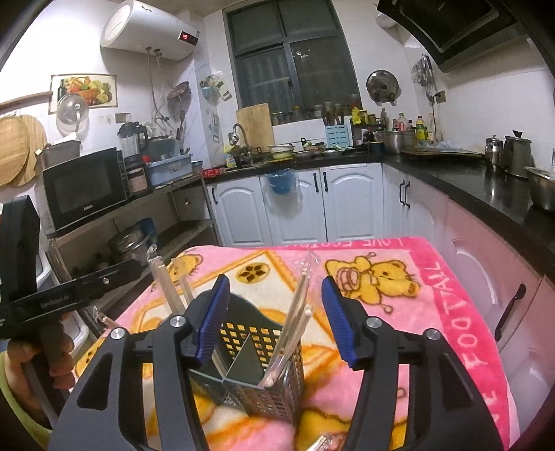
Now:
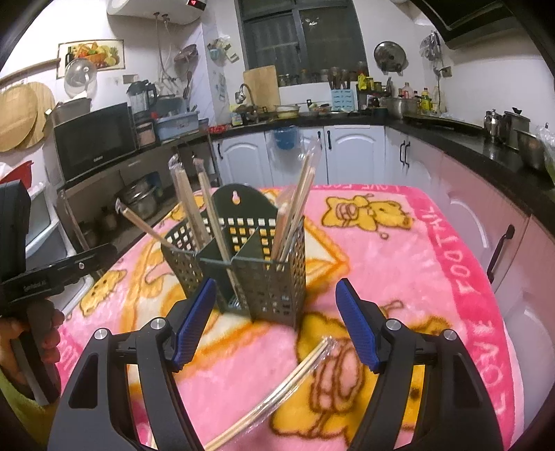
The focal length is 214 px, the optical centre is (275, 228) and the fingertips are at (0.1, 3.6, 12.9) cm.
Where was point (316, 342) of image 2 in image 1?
[314, 438]
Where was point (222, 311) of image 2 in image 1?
[218, 403]
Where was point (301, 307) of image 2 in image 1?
[299, 405]
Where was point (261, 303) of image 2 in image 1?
[257, 406]
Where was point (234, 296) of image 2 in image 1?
[228, 394]
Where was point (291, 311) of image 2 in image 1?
[287, 413]
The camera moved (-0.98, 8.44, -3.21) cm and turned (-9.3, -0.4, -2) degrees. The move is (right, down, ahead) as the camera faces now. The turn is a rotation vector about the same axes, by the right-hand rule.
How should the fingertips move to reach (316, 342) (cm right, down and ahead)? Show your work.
In image 1: (314, 438)
Lens distortion: too large to triangulate
Estimated depth ≈ 22.5 cm
Right of the camera ≈ 4.9 cm
Down from the camera ≈ 13.6 cm
From the fingertips = (right, down, depth) - fingertips = (4.9, 13.6, 22.5) - (0.1, 3.6, 12.9) = (4.8, 10.0, 9.6) cm
Between the fingers? no
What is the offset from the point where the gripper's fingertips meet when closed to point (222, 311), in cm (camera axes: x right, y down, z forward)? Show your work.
In image 1: (218, 403)
Lens distortion: too large to triangulate
Estimated depth ≈ 28.0 cm
Right of the camera ≈ -7.5 cm
Down from the camera ≈ 11.8 cm
From the fingertips = (right, down, depth) - fingertips = (-7.5, 11.8, 28.0) - (0.1, 3.6, 12.9) = (-7.6, 8.2, 15.1) cm
Between the fingers? no
